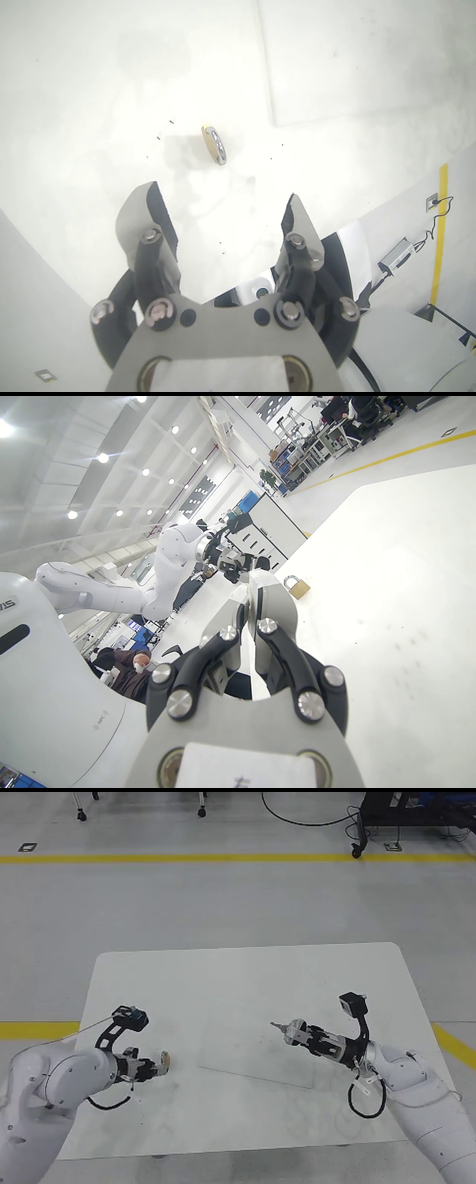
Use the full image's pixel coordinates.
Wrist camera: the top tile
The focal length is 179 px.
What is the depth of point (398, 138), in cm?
27.2
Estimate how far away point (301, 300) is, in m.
0.067
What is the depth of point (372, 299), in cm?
134.5
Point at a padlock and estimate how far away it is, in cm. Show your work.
Position in the image: (213, 145)
Edge pixels: (206, 125), (222, 164)
Size in the image = sqrt((222 - 206)**2 + (164 - 125)**2) = 42 px
Real size ~ 4.4 cm
Distance = focal length * real size / size in the image = 179 * 4.4 / 42 = 18.8 cm
